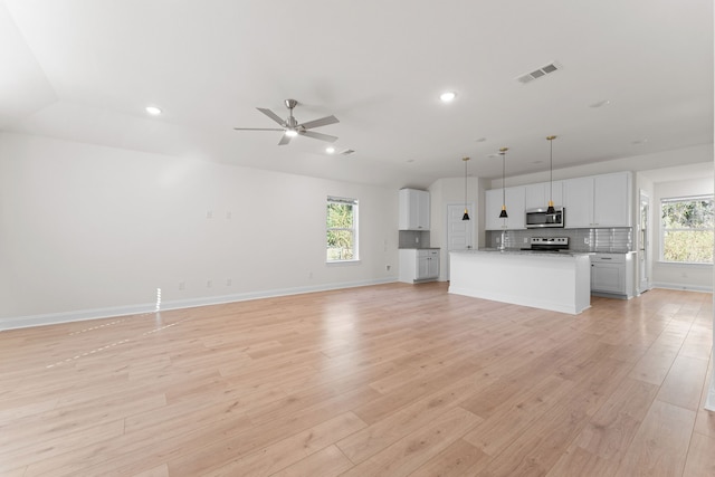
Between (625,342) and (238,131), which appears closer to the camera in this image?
(625,342)

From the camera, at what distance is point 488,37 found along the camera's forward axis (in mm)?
2383

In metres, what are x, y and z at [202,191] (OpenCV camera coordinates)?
(-2.87, -0.87, 5.36)

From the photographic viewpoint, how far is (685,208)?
680 cm

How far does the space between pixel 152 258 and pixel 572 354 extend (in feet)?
19.8

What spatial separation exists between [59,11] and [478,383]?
14.2ft

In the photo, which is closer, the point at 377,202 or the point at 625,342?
the point at 625,342

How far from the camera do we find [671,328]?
12.5 feet

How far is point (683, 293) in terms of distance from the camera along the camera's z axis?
20.7 feet

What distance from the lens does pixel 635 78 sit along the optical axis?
9.85 ft

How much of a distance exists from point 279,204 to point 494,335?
4.71 m

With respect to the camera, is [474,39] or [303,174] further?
[303,174]

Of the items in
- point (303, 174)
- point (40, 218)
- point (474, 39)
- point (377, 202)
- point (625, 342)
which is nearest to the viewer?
point (474, 39)

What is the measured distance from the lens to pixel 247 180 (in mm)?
5840

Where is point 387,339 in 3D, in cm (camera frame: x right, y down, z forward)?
(35, 120, 346)

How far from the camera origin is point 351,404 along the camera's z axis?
2.10m

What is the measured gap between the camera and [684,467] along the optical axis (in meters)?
1.50

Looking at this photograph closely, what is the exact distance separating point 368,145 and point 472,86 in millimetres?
2311

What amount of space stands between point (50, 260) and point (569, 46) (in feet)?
22.2

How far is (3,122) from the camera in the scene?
3721 millimetres

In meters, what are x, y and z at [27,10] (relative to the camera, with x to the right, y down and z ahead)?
(-2.45, -1.69, 2.15)

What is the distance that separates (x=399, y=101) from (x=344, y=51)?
3.74 ft

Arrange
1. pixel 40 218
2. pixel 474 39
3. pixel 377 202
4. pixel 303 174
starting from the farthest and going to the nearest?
pixel 377 202 > pixel 303 174 > pixel 40 218 > pixel 474 39
